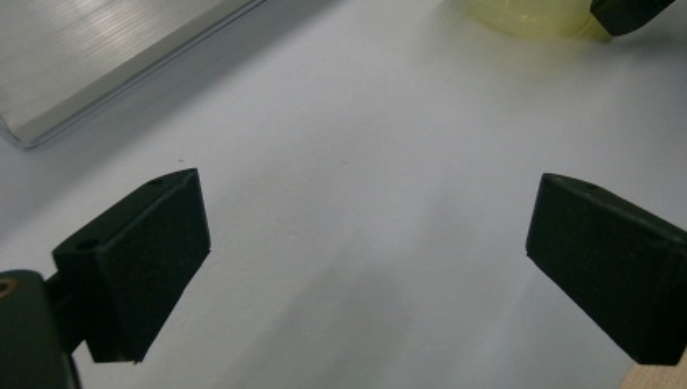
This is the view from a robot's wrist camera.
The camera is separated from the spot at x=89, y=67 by twenty centimetres.
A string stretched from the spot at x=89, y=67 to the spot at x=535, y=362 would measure twenty-six centimetres.
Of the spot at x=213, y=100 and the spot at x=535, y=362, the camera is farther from the spot at x=213, y=100.
